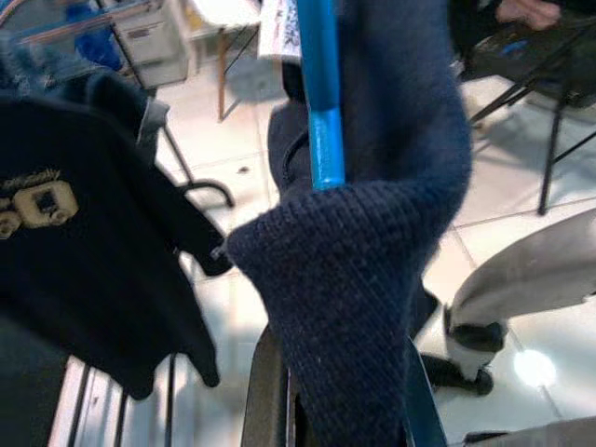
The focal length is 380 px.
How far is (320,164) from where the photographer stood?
8.8 centimetres

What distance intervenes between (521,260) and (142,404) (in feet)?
2.826

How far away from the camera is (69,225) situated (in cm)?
50.1

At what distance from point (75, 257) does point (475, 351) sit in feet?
2.141

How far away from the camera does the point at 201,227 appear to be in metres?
0.604

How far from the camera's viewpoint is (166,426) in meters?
0.854

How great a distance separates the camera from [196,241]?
1.995ft

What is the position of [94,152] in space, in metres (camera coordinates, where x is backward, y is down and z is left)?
(-0.467, -0.083, 0.252)

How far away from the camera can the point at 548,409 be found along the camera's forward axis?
0.787m

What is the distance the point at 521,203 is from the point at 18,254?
1301mm

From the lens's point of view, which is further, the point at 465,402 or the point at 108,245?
the point at 465,402

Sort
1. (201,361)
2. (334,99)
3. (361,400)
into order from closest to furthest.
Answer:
(361,400)
(334,99)
(201,361)

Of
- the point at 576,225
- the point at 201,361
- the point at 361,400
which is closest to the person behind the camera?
the point at 361,400

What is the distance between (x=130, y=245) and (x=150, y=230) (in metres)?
0.035

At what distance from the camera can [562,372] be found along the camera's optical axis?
2.704 feet

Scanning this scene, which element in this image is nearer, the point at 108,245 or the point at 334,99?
the point at 334,99

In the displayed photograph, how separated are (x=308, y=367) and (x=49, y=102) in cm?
49.1

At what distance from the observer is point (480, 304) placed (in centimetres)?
55.3

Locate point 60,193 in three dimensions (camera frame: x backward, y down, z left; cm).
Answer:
(-47.5, -3.3, 30.0)

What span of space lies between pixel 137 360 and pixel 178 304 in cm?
15.5

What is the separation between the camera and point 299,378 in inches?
2.39

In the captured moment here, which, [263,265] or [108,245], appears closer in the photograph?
[263,265]

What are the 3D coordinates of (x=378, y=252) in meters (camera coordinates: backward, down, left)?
(-0.056, 0.005, -0.012)
